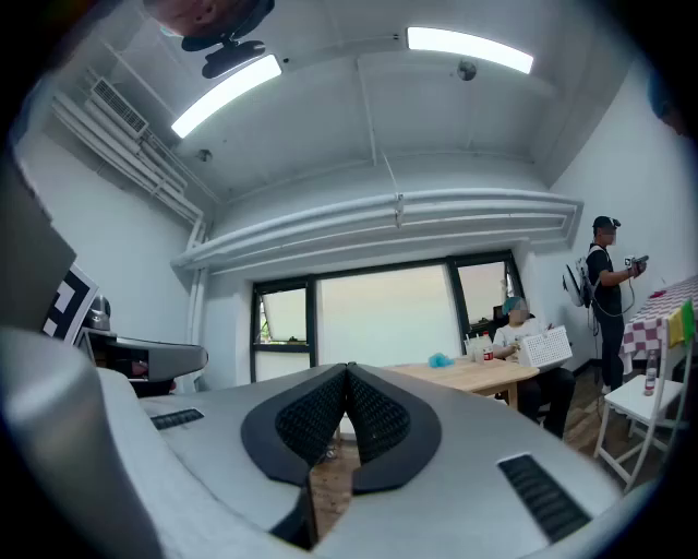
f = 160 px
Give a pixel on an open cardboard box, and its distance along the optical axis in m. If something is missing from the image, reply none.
none
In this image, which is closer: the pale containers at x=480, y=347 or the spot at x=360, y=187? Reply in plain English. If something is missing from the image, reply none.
The pale containers at x=480, y=347, by the look of it.
